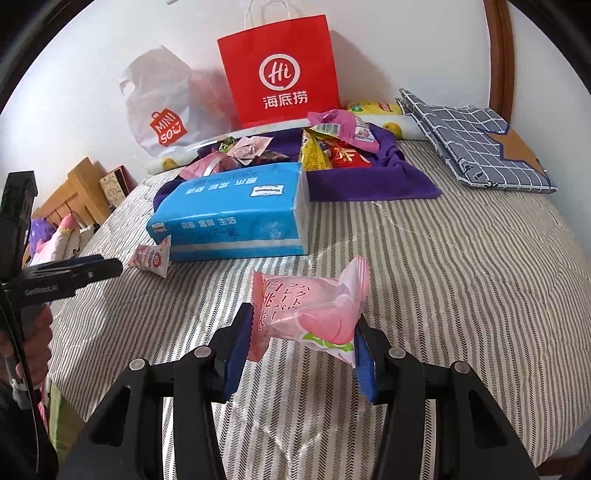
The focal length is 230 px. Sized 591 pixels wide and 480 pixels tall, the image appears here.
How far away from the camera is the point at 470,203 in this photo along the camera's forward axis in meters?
0.219

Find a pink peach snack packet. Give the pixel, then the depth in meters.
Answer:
(308, 312), 0.097 meters

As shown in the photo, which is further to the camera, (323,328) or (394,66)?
(394,66)

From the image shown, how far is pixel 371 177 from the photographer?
0.228 meters

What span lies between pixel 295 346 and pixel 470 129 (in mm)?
494

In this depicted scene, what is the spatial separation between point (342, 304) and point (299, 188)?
0.388 feet

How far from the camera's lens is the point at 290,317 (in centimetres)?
9.9

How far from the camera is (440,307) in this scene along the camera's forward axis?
0.143 metres

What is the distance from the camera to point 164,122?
0.397 m

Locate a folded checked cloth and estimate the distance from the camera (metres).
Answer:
(473, 144), 0.278 metres

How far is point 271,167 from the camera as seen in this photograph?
211mm

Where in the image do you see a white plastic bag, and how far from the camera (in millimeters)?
(162, 107), 361 millimeters

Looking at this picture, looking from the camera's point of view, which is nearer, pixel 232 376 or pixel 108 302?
pixel 232 376

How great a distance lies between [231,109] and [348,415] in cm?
60.9

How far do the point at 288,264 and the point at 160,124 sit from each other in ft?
1.610

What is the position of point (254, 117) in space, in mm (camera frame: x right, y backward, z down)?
(-101, -433, -297)

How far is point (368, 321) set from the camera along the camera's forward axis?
0.148 metres

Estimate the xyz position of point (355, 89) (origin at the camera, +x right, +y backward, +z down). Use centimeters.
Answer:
(13.6, -44.3, -39.6)

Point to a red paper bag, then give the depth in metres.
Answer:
(280, 70), 0.346 metres

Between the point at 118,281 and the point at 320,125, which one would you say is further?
the point at 320,125

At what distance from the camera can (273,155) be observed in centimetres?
32.9
